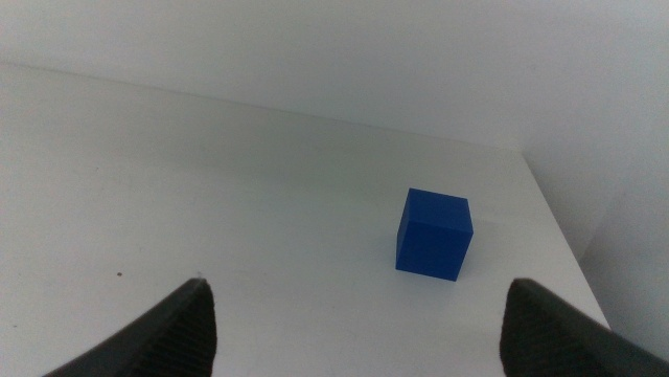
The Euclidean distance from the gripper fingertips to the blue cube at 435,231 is 25.0 centimetres.
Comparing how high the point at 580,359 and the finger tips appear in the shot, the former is lower.
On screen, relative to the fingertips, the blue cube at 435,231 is higher.
